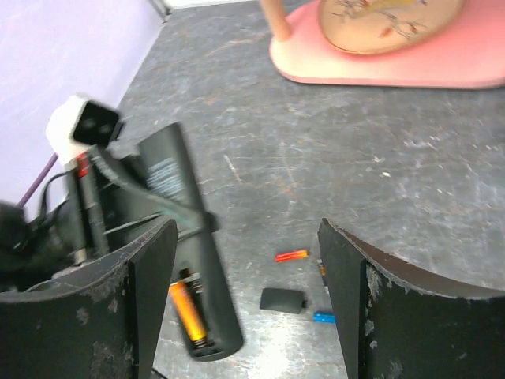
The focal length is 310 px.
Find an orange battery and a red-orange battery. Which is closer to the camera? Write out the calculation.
Orange battery: at (179, 292), depth ≈ 21.9 cm
Red-orange battery: at (298, 254), depth ≈ 39.7 cm
Comparison: 21.9 < 39.7
Answer: orange battery
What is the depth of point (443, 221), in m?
0.353
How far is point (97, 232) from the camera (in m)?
0.239
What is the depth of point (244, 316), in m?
0.402
